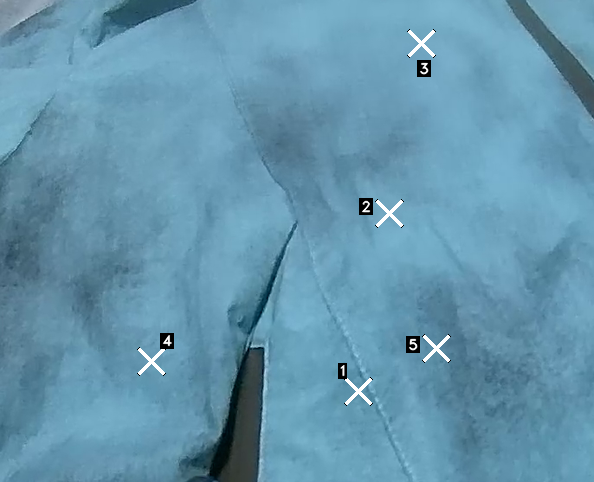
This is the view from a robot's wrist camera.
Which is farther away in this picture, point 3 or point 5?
point 3
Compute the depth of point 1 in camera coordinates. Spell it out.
nineteen centimetres
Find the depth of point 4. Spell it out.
twenty-one centimetres
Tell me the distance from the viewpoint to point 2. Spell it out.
twenty-four centimetres
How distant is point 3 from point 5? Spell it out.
seventeen centimetres
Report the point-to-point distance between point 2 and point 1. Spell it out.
seven centimetres
